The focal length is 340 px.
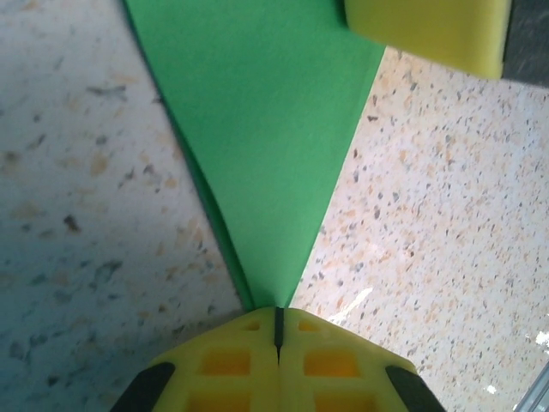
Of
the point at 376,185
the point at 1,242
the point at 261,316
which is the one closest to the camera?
the point at 1,242

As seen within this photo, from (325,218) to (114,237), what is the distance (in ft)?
0.185

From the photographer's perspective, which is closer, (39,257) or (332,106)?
(39,257)

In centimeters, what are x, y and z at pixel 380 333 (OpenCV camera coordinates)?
(3.9, 4.7, 12.3)

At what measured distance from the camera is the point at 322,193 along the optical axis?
9.5 cm

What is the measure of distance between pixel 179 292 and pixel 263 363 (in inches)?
1.07

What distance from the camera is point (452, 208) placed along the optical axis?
5.23 inches

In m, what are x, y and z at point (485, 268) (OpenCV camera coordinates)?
(0.101, 0.030, 0.158)

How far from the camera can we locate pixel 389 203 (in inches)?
4.41

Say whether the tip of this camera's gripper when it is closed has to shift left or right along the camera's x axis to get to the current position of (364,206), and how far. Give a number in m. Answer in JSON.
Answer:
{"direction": "right", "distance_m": 0.027}

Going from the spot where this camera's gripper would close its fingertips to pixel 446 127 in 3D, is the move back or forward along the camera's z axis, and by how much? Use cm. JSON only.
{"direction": "forward", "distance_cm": 2.8}

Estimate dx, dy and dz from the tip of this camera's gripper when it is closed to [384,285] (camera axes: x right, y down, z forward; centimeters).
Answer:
(3.8, -0.6, 2.6)

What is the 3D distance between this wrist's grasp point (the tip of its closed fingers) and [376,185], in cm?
5.3

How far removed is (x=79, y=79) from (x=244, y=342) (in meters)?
0.061

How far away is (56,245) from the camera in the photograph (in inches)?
2.49

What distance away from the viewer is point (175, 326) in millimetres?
80

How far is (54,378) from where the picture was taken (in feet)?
0.222

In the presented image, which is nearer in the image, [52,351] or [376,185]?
[52,351]

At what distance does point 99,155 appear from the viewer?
0.211 feet

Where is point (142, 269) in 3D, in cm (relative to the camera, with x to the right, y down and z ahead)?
(-2.9, 1.4, 7.3)

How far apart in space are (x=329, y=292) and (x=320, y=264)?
11 mm

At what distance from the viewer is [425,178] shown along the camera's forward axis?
0.120 metres

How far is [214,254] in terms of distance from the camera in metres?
0.081

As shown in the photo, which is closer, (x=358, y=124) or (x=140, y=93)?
(x=140, y=93)

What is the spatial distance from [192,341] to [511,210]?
0.536ft

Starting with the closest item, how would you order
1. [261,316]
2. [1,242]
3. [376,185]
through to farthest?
[1,242] → [261,316] → [376,185]

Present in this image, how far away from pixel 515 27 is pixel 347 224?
61 millimetres
